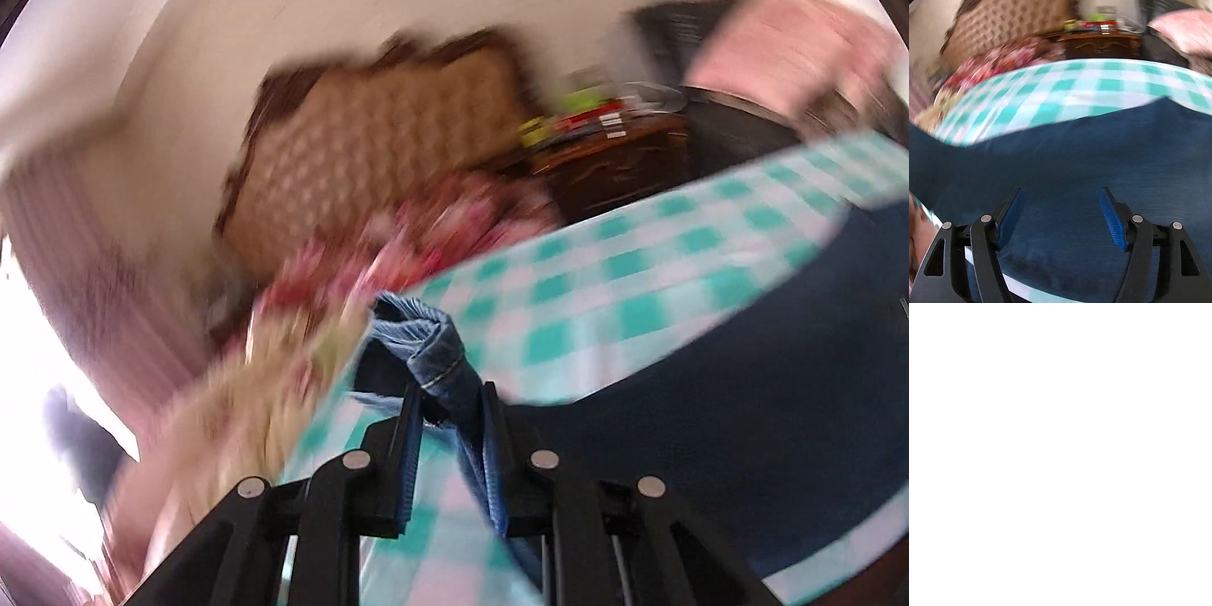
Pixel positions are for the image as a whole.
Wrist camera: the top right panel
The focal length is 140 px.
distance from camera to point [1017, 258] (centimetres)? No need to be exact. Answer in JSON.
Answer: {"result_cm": 14}
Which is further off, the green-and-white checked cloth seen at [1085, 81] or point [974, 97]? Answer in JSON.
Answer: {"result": "point [974, 97]"}
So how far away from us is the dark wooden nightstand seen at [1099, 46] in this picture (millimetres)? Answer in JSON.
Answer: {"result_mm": 755}
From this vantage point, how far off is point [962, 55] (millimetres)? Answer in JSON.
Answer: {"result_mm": 1276}
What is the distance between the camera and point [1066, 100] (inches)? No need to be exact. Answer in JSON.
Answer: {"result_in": 11}
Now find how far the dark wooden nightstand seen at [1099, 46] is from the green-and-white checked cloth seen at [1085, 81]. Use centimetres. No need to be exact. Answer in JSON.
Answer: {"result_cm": 73}
